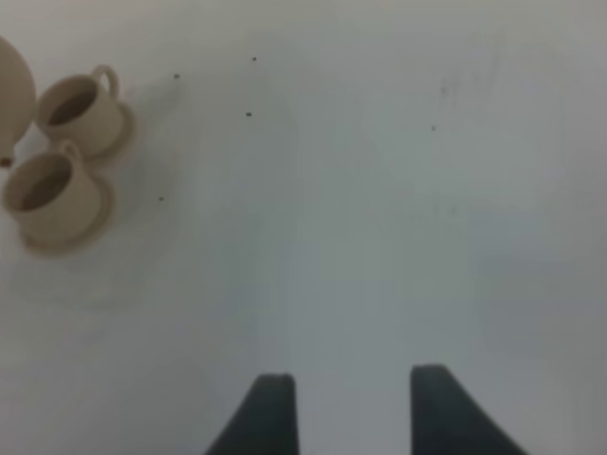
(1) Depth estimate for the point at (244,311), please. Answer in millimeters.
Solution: About 434 mm.
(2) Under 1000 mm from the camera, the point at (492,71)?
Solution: Yes.
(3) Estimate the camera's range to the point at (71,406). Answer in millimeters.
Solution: About 425 mm.
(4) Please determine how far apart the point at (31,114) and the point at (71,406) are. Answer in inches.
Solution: About 8.2 in.
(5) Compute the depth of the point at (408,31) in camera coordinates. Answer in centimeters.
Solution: About 55.8 cm.
